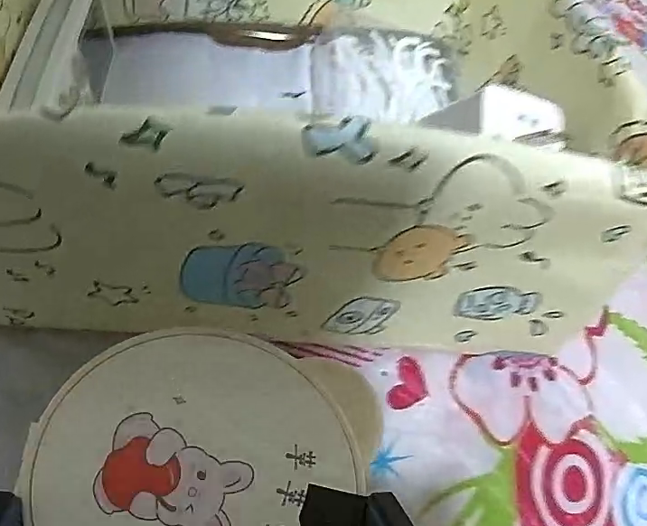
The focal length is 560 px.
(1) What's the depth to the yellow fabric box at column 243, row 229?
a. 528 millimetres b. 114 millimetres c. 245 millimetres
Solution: b.
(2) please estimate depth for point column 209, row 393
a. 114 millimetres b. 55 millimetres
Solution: a.
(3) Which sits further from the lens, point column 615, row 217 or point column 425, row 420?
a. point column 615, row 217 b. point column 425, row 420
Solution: b.
